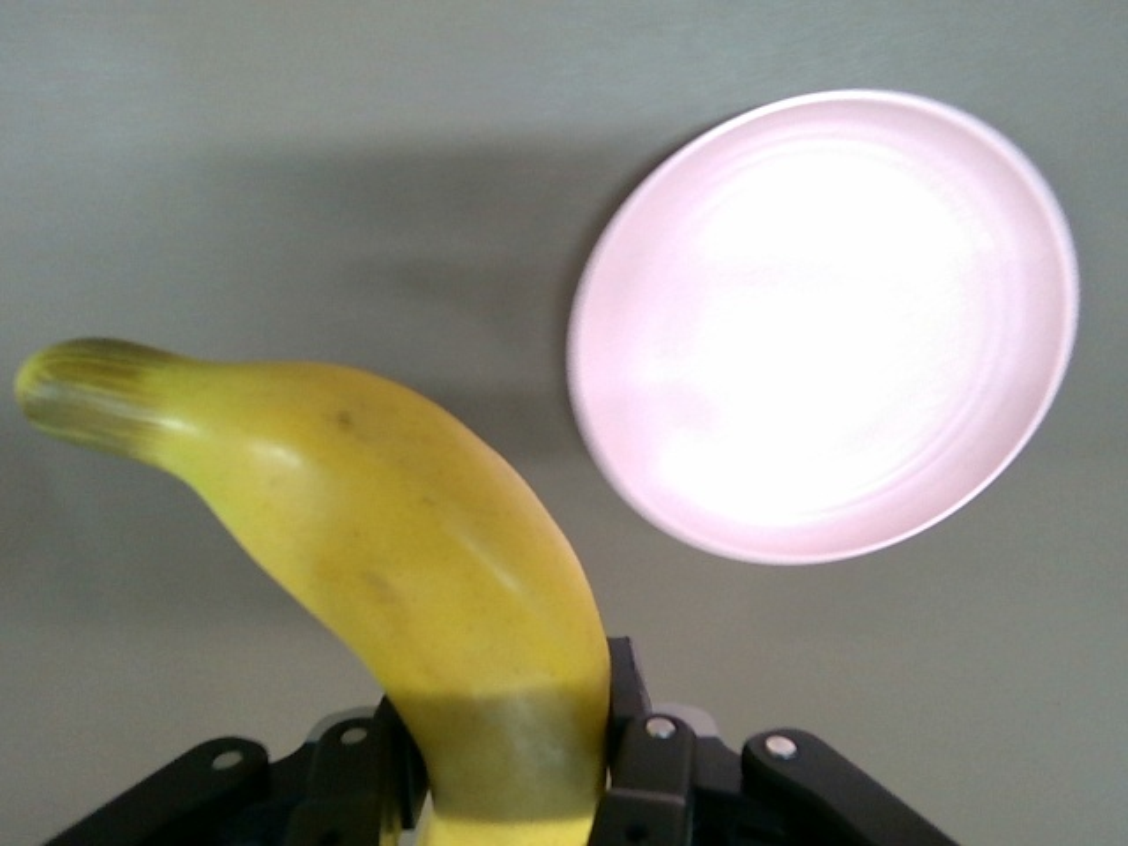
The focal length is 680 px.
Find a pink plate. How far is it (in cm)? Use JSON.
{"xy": [820, 335], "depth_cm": 28.9}
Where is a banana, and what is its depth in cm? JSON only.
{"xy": [397, 527], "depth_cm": 9.4}
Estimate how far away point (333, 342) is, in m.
0.309
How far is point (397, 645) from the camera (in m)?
0.100
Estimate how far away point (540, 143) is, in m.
0.271
